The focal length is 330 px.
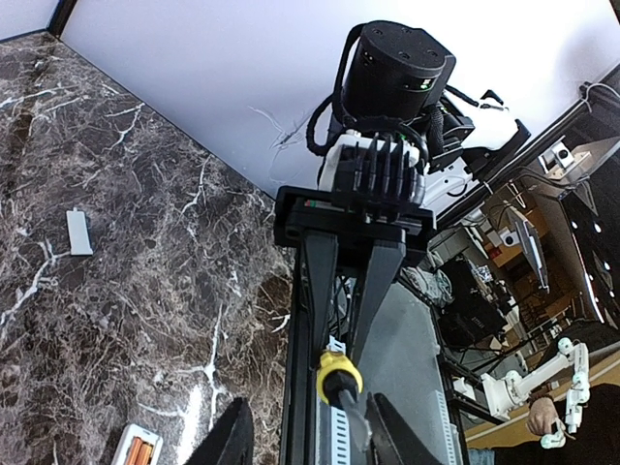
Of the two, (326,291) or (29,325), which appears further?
(29,325)

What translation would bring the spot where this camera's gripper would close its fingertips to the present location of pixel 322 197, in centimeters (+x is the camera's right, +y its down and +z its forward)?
(1.0, -7.6, 10.7)

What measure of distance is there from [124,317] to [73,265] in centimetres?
8.1

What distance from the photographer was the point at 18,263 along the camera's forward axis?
0.253 m

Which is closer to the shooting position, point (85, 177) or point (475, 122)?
point (475, 122)

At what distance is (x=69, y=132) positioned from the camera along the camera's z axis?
392 millimetres

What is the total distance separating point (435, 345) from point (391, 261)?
78.9 centimetres

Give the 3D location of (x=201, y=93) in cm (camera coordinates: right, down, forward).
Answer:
(-20.8, -29.3, 63.1)

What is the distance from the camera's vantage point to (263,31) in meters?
0.554

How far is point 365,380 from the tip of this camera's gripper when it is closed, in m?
0.507

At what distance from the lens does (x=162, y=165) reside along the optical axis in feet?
1.669

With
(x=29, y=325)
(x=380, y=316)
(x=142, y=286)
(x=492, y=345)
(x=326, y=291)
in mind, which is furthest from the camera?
(x=492, y=345)

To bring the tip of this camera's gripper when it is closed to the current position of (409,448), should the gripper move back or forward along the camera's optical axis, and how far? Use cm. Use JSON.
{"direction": "back", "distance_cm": 3.1}

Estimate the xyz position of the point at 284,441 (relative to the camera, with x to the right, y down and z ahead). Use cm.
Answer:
(-2.2, 25.8, 35.9)

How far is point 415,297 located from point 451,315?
2.700 metres

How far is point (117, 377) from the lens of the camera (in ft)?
0.894

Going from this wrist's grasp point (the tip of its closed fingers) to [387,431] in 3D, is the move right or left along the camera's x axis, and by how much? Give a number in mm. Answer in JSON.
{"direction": "right", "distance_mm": 18}

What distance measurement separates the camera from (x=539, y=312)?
3.876 meters

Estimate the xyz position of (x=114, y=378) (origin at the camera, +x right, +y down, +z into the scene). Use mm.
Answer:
(-183, 141, 270)

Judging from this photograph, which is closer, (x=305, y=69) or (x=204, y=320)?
(x=204, y=320)

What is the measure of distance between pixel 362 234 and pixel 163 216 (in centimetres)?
34.9

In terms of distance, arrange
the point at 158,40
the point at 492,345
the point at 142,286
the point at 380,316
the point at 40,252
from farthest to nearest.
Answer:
the point at 492,345 > the point at 380,316 > the point at 158,40 > the point at 142,286 > the point at 40,252

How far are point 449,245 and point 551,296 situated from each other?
1.963 meters

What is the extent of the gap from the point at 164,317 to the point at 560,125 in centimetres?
88.8

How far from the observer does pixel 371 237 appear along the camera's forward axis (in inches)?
7.46

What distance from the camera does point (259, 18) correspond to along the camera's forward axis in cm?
53.9

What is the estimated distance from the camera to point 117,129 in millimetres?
473
